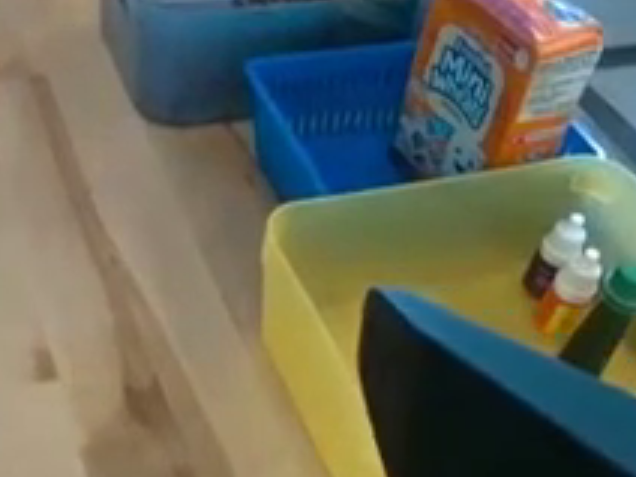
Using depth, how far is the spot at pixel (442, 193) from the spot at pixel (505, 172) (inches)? 1.3 in
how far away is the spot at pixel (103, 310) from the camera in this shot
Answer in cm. 45.3 cm
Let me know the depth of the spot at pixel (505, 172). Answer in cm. 47.9 cm
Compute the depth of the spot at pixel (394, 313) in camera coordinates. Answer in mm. 103 mm
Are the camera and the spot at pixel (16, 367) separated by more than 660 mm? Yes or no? No
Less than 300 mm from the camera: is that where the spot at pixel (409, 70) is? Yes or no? No
